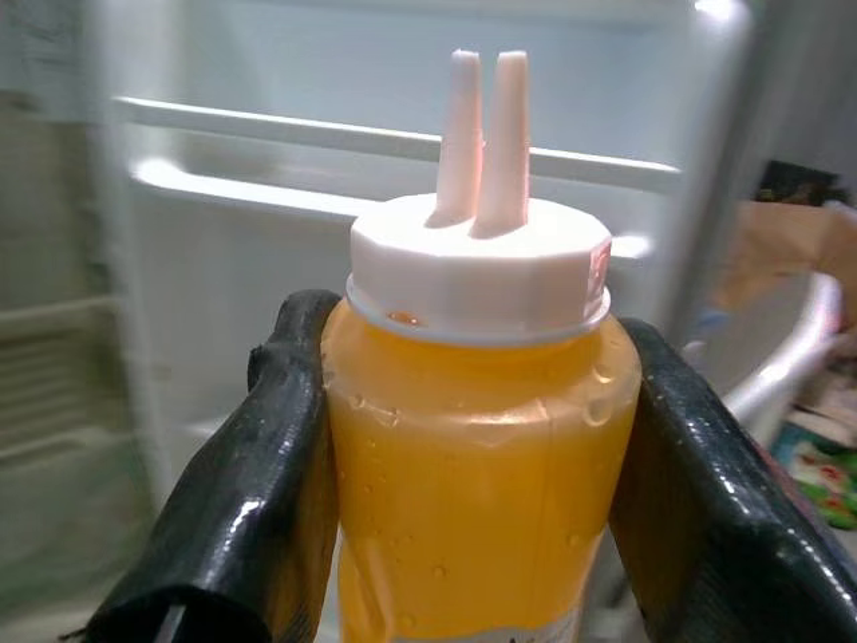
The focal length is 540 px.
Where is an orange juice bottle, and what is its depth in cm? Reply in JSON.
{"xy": [484, 371], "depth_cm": 6.3}
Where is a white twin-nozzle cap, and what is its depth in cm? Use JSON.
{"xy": [472, 264], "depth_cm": 5.8}
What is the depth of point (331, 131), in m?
0.30
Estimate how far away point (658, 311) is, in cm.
29.2
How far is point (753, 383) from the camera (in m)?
0.44
